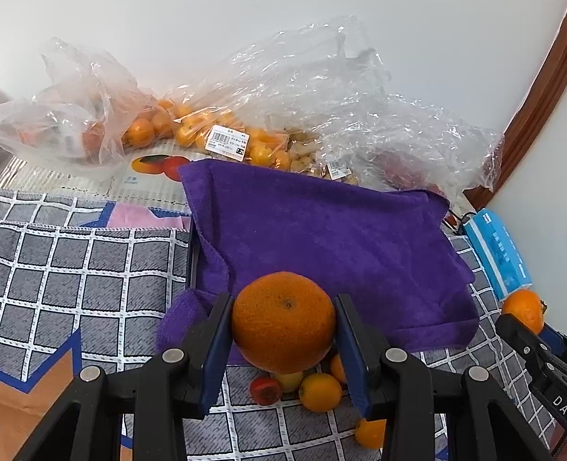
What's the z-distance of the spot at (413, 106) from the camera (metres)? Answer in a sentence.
Looking through the camera, the spot at (413, 106) is about 0.322 m away.
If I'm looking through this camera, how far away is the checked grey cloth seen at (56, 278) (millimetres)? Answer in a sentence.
The distance between the lens and the checked grey cloth seen at (56, 278) is 194 mm.
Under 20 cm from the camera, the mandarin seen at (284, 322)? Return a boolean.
true
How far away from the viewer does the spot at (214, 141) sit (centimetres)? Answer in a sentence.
The distance between the lens and the spot at (214, 141) is 35.8 cm.
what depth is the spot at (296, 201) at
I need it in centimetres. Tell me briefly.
The spot at (296, 201) sits 34.9 cm from the camera.
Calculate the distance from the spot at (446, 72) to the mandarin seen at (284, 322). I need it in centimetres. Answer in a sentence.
Measured in 3D, the distance from the spot at (446, 72) to the mandarin seen at (284, 322) is 54.2 cm.
